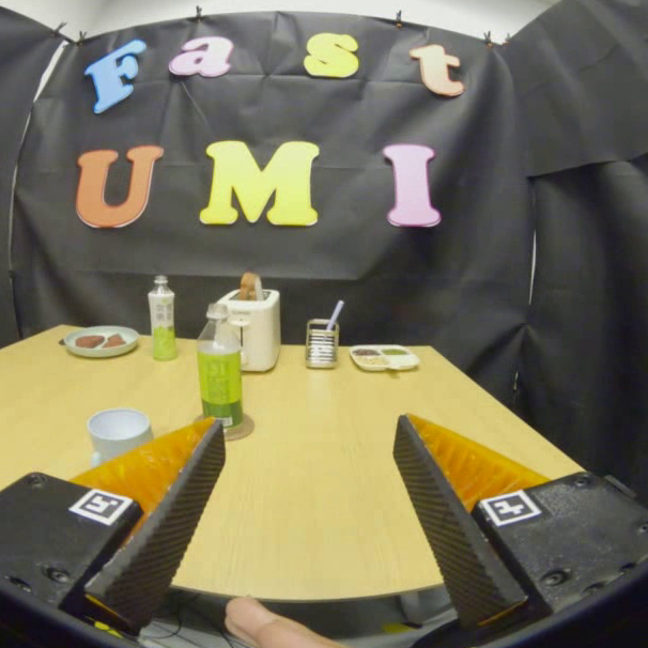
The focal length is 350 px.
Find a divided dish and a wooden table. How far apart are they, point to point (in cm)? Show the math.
Divided dish: at (384, 357), depth ≈ 79.9 cm
Wooden table: at (317, 504), depth ≈ 30.7 cm
Offset in the image plane ≈ 18.2 cm
Depth offset = 79.9 - 30.7 = 49.2 cm
Total distance = sqrt(offset in the image plane^2 + depth offset^2) = sqrt(18.2^2 + 49.2^2) = 52.5 cm
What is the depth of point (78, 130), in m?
0.933
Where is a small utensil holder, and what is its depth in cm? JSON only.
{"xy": [322, 341], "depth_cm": 79.7}
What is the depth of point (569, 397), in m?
0.746
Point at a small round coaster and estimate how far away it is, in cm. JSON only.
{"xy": [235, 426], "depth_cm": 47.7}
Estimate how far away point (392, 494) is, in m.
0.320
